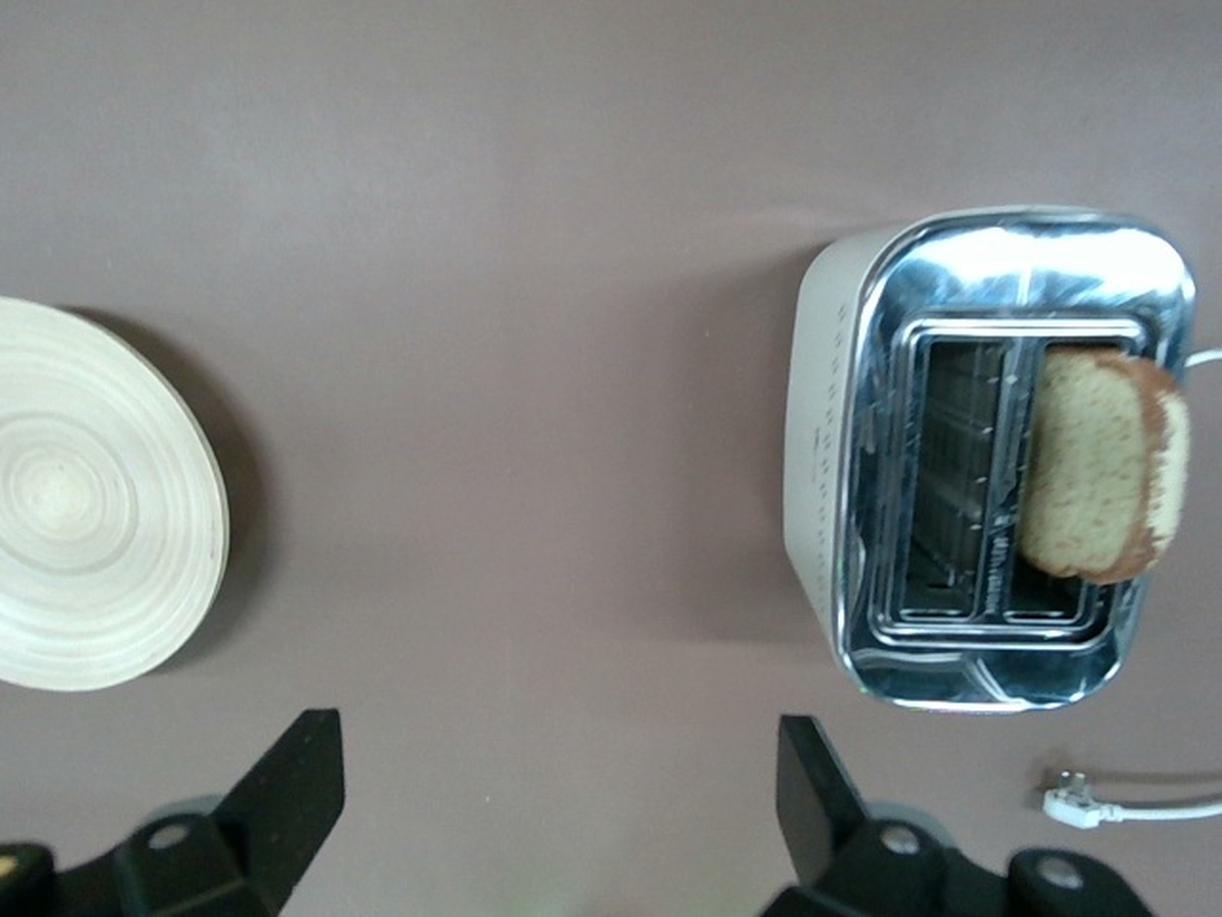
- How far off is the toaster from whoever took this picture (millimeters)?
- about 355 mm
- Which object, the plate or the bread, has more distance to the camera?
- the plate
- Determine the length of the bread. [millimeters]
- about 103 mm
